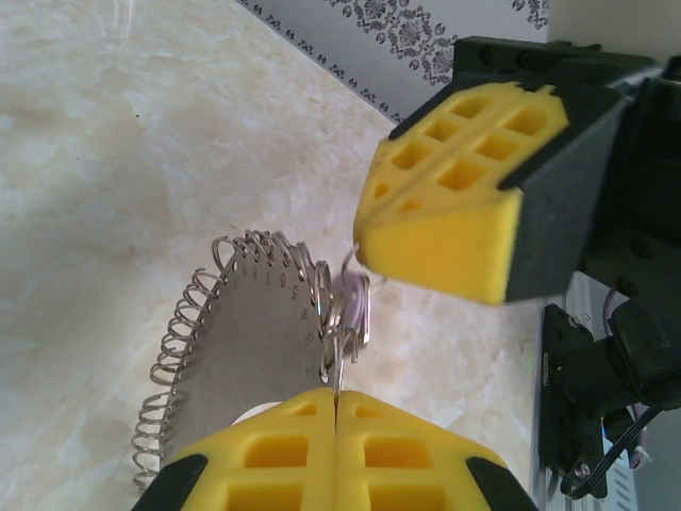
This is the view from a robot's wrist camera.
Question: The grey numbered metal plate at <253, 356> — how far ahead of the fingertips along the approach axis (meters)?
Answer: 0.040 metres

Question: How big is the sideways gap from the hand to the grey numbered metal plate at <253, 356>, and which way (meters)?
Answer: 0.027 metres to the left

